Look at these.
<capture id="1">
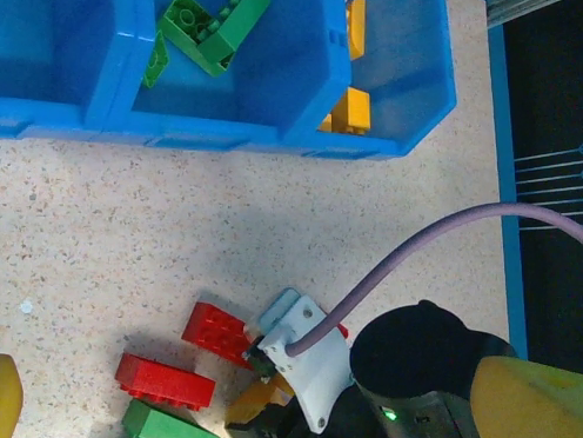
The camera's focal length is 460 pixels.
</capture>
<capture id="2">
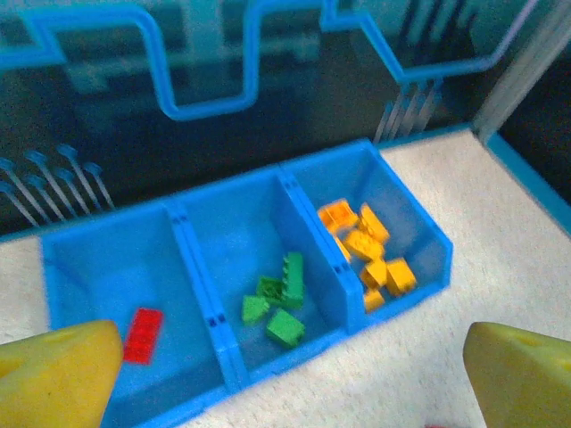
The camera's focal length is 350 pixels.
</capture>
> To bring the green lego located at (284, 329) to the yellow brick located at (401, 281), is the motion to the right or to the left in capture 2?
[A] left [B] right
B
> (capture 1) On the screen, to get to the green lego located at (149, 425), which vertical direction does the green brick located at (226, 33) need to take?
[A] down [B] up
A
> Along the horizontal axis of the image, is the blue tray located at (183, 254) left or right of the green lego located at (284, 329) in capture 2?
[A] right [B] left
B
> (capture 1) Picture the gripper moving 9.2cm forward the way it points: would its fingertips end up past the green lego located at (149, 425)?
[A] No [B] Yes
A
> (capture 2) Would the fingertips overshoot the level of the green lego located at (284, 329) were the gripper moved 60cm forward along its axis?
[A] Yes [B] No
A
